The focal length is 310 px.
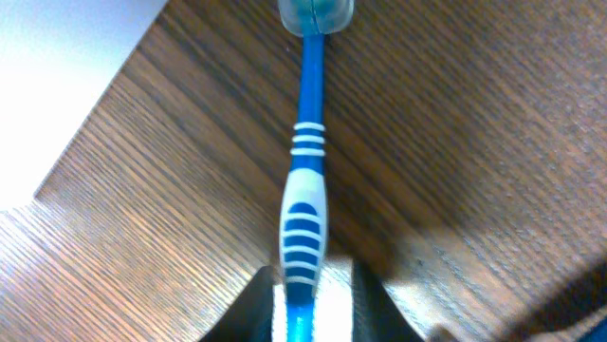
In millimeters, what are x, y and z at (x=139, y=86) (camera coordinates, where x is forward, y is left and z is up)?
(98, 51, 27)

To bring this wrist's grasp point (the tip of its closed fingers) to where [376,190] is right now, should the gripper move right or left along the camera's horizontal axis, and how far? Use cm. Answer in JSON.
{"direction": "right", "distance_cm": 2.3}

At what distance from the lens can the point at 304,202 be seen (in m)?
0.083

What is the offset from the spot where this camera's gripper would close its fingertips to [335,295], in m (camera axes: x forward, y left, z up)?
(0.006, -0.011, -0.006)

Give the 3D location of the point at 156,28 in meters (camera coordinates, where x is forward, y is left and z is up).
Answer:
(0.094, 0.045, 0.044)

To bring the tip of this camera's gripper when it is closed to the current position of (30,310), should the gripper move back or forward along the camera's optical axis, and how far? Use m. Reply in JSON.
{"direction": "forward", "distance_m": 0.020}

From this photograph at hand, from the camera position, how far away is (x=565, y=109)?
0.281 ft

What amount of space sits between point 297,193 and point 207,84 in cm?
4.5

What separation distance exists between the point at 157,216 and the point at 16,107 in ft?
0.195

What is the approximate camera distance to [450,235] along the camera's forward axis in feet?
0.307

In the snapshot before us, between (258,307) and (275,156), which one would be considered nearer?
(258,307)

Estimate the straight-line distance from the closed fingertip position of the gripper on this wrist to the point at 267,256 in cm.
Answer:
1.4

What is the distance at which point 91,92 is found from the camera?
0.324 feet

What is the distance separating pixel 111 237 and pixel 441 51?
0.122m

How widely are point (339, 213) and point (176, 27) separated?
76mm

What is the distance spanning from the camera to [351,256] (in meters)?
0.098

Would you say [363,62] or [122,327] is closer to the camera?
[363,62]

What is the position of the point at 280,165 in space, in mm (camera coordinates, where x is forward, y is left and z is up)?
(97, 6, 1)

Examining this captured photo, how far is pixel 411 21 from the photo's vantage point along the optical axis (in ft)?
0.285

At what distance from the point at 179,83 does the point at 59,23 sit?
0.043m

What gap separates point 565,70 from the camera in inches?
3.32

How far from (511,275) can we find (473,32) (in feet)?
0.240

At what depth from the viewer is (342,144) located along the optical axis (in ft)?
0.306

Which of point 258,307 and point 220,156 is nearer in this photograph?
point 258,307

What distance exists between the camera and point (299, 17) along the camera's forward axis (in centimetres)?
7.9
